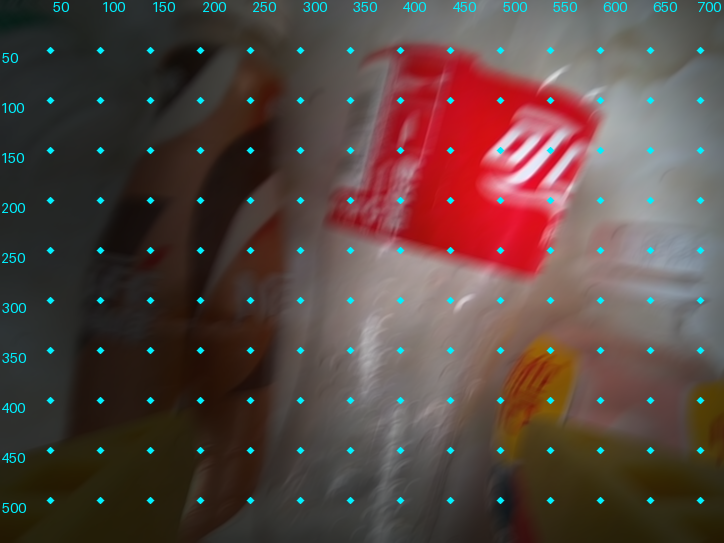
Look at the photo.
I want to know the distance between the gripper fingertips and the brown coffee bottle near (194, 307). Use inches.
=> 2.1 inches
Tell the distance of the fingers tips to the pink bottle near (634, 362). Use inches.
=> 3.0 inches
